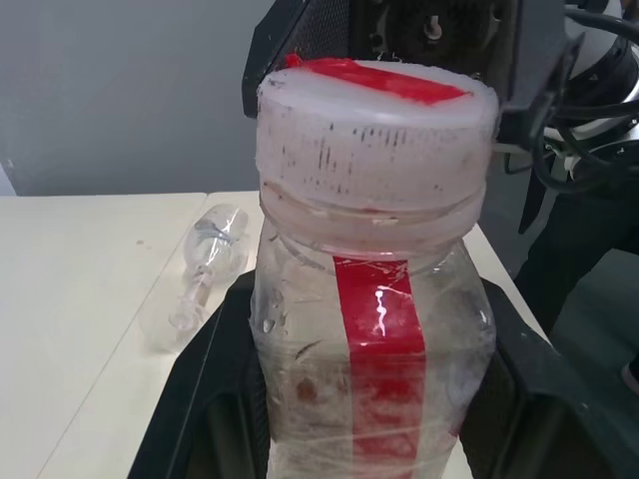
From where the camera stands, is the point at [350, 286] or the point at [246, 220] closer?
The point at [350, 286] sits closer.
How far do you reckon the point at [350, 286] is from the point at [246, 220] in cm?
roughly 41.2 cm
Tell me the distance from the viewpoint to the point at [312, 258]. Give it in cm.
Approximately 6.4 cm.
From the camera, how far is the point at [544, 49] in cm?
About 6.7 cm from the camera.
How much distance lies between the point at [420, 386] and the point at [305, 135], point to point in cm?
I get 4.2 cm.
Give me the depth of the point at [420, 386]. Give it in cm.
Around 6.1 cm.
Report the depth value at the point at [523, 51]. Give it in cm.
6.8 cm.
